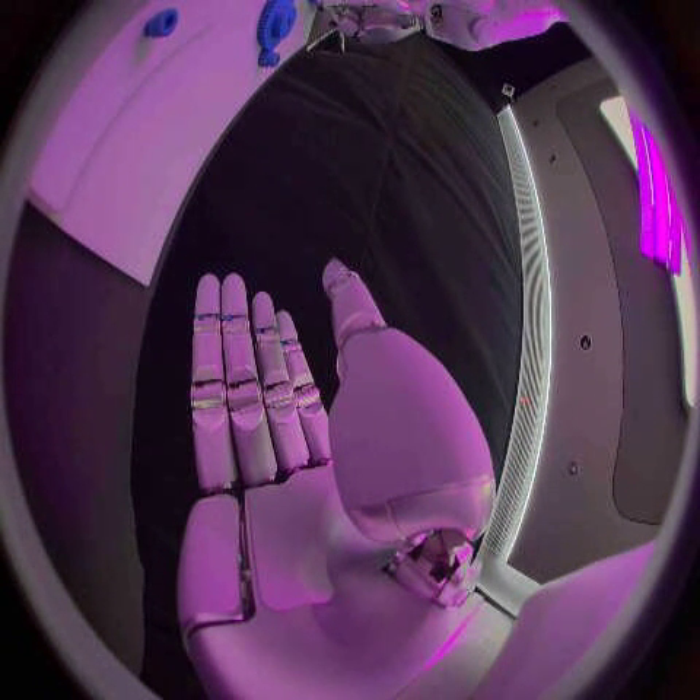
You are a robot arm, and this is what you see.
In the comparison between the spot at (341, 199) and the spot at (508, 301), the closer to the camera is the spot at (341, 199).
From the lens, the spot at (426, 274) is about 71 centimetres away.
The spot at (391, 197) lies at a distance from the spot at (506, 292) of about 96 centimetres.
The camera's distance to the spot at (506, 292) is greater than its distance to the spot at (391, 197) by 36 centimetres.
